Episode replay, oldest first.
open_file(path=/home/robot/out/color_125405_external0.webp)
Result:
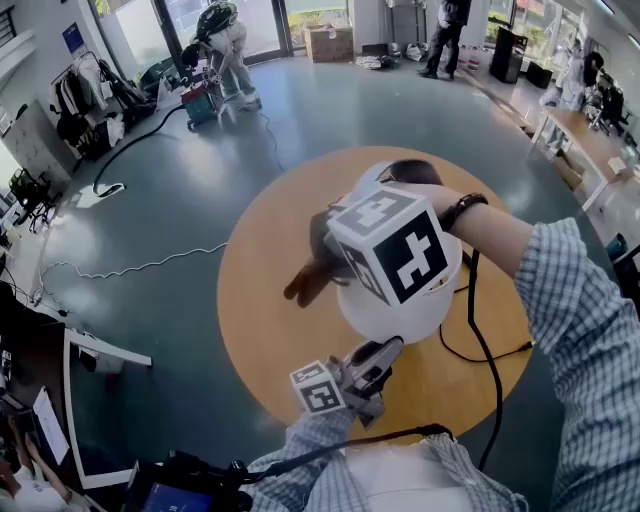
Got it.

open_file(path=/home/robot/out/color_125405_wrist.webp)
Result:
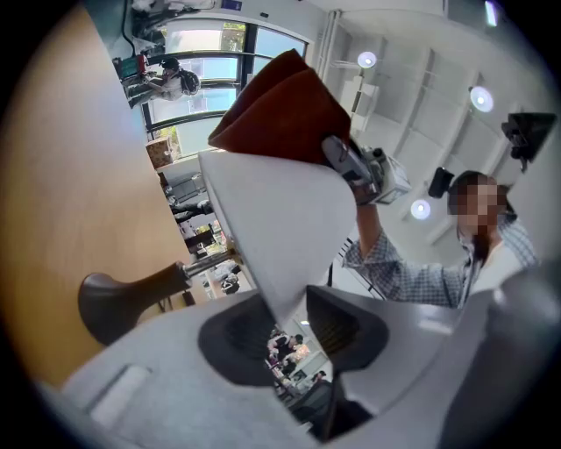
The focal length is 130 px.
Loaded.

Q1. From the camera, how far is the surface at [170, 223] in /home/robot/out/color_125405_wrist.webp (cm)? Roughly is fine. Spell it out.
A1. Forty-eight centimetres.

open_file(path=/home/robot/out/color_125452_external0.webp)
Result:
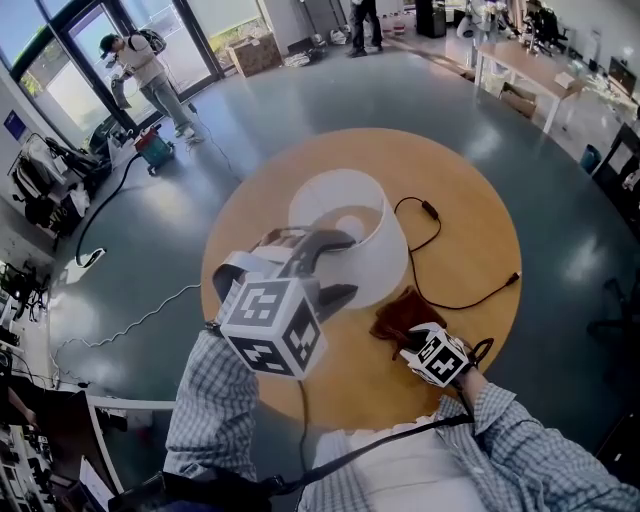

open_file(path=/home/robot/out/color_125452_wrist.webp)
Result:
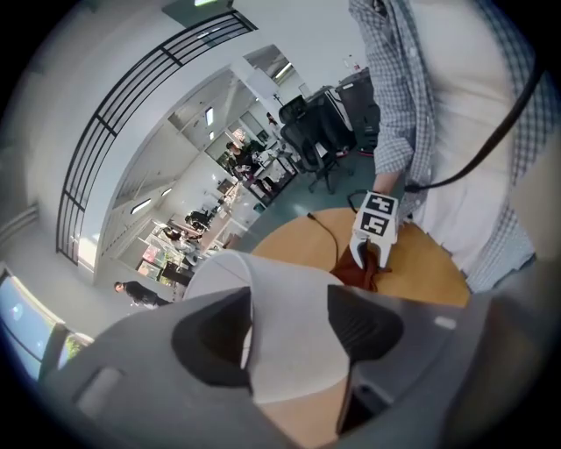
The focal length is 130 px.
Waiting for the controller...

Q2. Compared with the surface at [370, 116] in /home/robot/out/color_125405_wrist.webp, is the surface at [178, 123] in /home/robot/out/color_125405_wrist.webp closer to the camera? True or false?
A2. True.

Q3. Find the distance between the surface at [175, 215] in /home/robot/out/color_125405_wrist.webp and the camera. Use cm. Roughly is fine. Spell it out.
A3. Two hundred fifty-two centimetres.

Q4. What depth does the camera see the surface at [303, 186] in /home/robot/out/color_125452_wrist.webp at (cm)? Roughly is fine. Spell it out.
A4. Two hundred eighteen centimetres.

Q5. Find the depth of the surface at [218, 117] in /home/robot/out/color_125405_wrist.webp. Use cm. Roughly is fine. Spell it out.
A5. Two hundred sixty centimetres.

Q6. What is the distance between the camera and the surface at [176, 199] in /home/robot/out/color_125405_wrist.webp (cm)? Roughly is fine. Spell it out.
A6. Two hundred eighty-six centimetres.

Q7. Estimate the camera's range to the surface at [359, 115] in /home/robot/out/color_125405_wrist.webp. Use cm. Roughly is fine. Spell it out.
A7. Two hundred seventy-nine centimetres.

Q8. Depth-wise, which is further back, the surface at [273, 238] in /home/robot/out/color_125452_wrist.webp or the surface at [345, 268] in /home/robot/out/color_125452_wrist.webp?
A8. The surface at [273, 238] in /home/robot/out/color_125452_wrist.webp.

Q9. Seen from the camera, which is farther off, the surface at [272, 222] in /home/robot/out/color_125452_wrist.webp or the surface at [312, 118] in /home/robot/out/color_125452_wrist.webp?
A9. The surface at [272, 222] in /home/robot/out/color_125452_wrist.webp.

